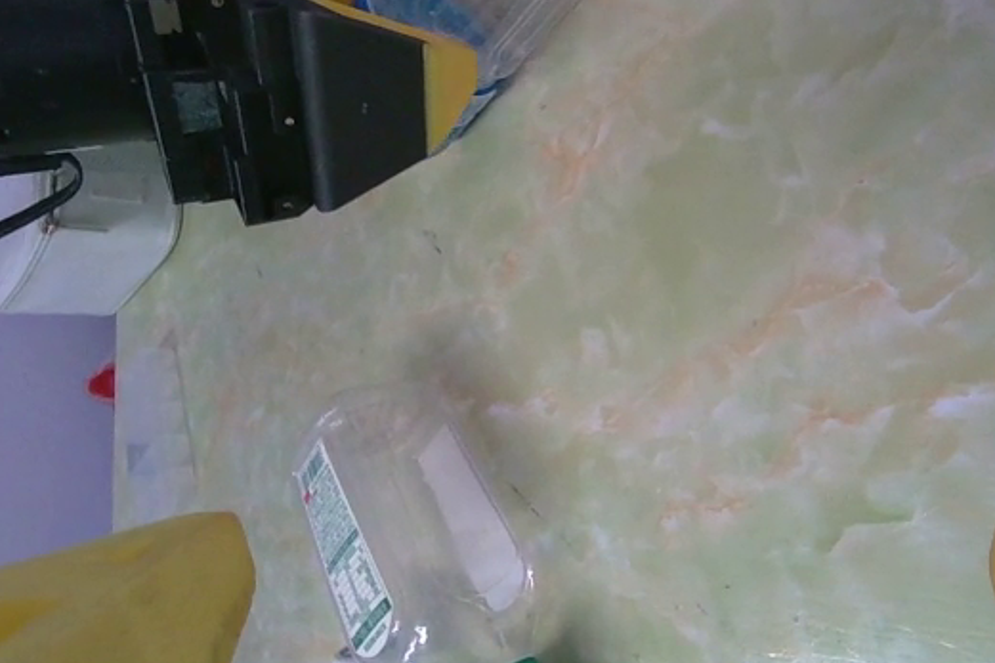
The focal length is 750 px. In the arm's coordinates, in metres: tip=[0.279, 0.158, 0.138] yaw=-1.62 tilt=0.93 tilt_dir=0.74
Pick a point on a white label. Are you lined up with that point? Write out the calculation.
White label: at (363, 602)
Spot straight below the gripper: (966, 451)
Offset right in the picture: about -0.178 m
Offset up in the picture: about -0.054 m
Picture right, in the arm's axes = (cos(yaw), sin(yaw)) = (cos(-1.62), sin(-1.62)) = (-0.049, -0.999)
Picture up, in the arm's axes = (-sin(yaw), cos(yaw)) = (0.999, -0.049)
Move = offset right * picture right + offset up * picture up = -0.178 * (-0.049, -0.999) + (-0.054) * (0.999, -0.049) = (-0.045, 0.180) m
New position = tip + move = (0.279, 0.158) + (-0.045, 0.180) = (0.234, 0.338) m
Distance to move = sqrt((-0.045)^2 + 0.180^2) = 0.186 m
Lined up (within 0.02 m)? 0.186 >= 0.02, so no
